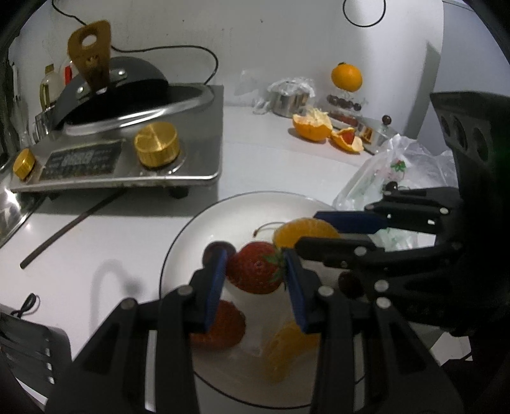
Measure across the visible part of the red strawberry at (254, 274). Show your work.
Physical span ≈ 3.0 cm
Edges: (254, 241), (254, 294)
Span in pixels = 294 - 241 = 53 px
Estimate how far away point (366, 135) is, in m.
0.412
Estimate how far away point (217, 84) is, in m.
0.503
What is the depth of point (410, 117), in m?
0.700
